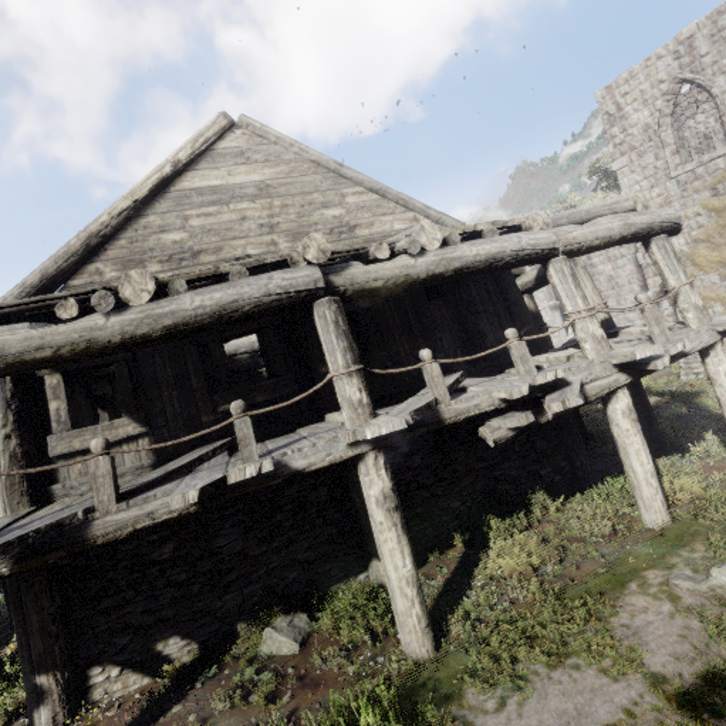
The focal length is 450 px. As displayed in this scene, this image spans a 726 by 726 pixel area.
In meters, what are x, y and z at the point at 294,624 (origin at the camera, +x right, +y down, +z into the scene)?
(-1.00, 3.89, 6.98)

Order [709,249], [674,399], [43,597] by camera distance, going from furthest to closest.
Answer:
[709,249] > [674,399] > [43,597]

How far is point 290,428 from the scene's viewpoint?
7881 millimetres

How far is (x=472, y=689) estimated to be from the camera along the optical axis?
467cm

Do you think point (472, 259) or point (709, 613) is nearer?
point (709, 613)

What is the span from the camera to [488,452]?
28.8 feet

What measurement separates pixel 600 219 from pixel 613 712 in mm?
7154

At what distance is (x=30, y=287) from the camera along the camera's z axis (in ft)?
24.9

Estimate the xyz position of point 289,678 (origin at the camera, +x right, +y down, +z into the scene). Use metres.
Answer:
(-0.94, 4.07, 6.07)

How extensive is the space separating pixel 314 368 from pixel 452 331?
5.80 meters

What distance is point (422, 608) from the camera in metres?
5.70

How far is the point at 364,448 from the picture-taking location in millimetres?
5778

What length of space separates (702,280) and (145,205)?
18.0 metres

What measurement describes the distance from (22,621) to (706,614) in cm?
837

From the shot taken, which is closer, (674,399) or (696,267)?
(674,399)

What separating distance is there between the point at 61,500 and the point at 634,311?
21.4 m

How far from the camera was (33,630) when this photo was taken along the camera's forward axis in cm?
647

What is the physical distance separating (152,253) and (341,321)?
4.24 meters

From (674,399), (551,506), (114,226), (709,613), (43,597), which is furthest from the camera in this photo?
(674,399)

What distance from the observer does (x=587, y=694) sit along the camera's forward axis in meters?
4.14

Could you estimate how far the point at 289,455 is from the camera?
18.4ft

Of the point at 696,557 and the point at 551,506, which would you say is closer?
the point at 696,557

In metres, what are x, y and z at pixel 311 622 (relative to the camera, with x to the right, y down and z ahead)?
(-0.76, 3.94, 7.09)
